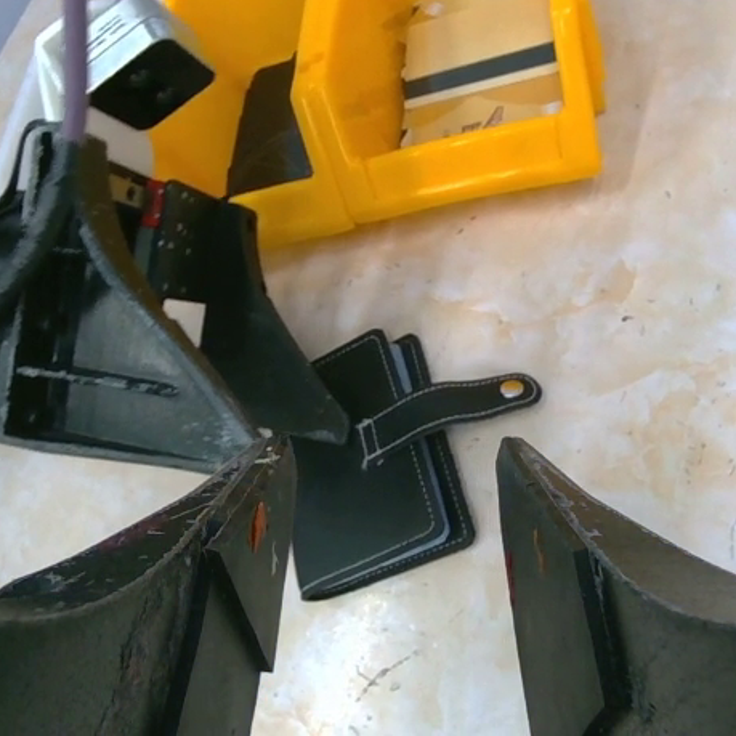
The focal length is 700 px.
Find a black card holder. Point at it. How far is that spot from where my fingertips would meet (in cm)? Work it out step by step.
Where the fingertips would meet: at (390, 451), depth ≈ 14.9 cm
Black card holder: at (382, 512), depth ≈ 28.8 cm
Forward = object depth - fingertip depth = 28.8 - 14.9 = 13.9 cm
Right of the fingertips ≈ -0.7 cm
Down from the fingertips ≈ 4.4 cm
Distance = √(forward² + right² + down²) = √(13.9² + (-0.7)² + 4.4²) = 14.6 cm
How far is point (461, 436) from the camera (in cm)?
30.3
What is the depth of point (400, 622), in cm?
28.2
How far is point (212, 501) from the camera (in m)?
0.103
